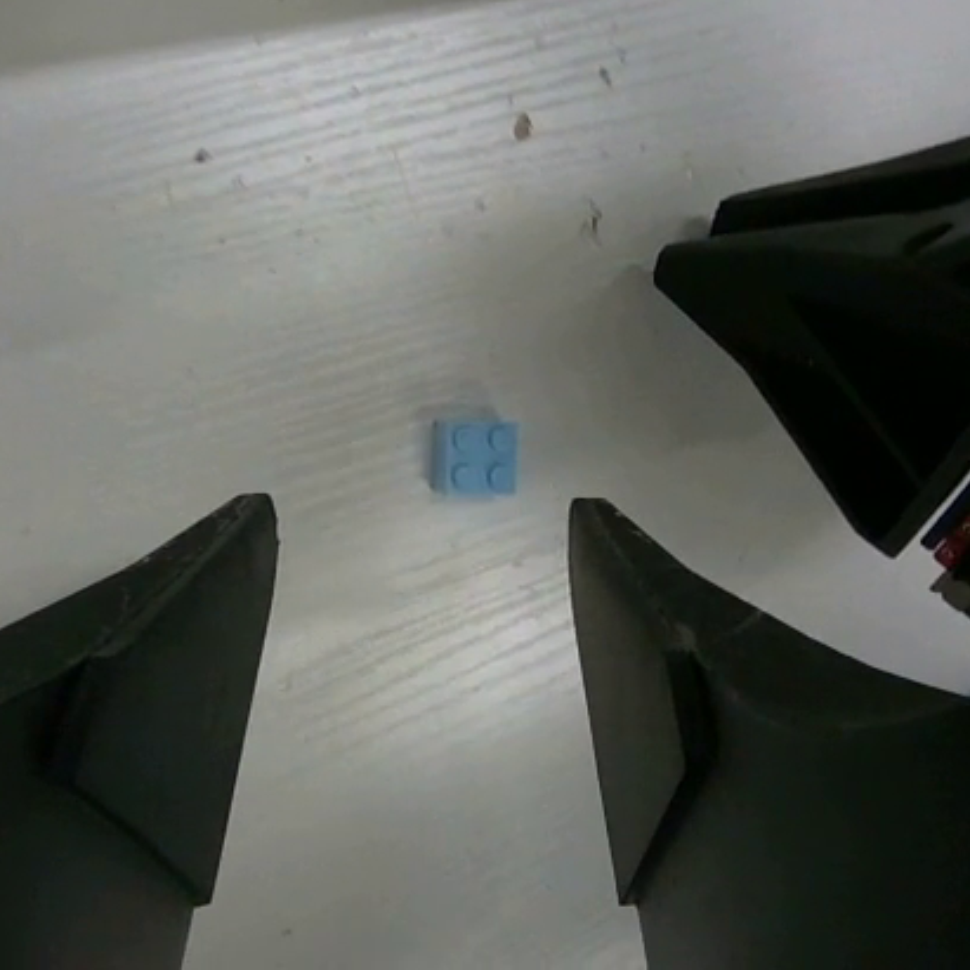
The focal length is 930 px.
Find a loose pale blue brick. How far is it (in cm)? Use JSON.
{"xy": [475, 456], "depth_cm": 19.8}
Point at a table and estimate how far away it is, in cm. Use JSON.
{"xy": [64, 263], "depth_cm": 17.9}
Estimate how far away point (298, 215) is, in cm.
19.2
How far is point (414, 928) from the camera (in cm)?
20.6
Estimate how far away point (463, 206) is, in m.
0.203
